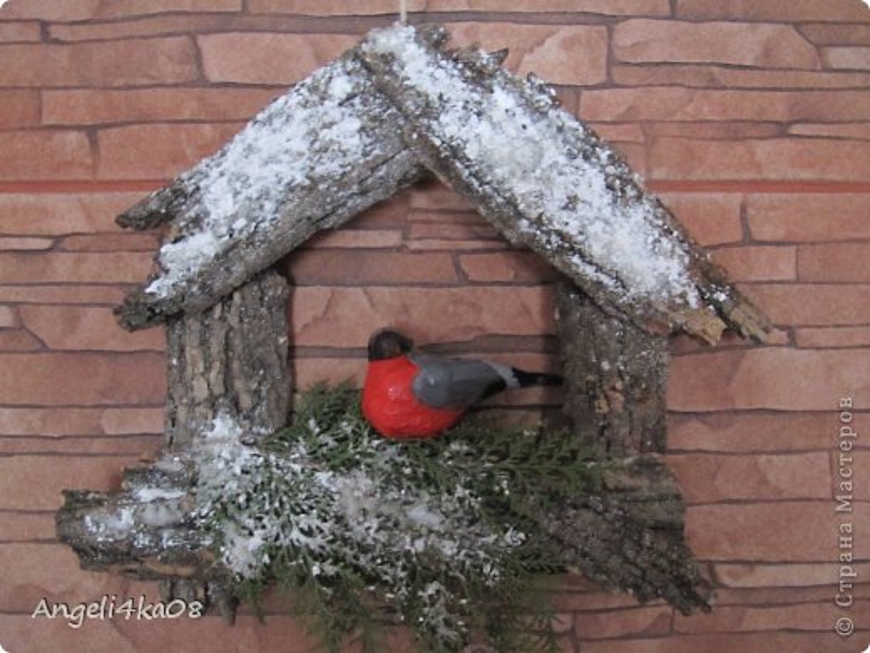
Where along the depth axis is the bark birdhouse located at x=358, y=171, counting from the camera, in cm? 56.5 cm
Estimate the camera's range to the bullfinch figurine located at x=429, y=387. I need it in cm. 56.5 cm
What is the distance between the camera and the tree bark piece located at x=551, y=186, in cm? 56.1 cm
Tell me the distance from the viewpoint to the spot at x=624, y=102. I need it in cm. 61.5 cm
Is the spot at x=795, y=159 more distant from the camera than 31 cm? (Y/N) Y
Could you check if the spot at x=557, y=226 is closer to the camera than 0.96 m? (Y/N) Y
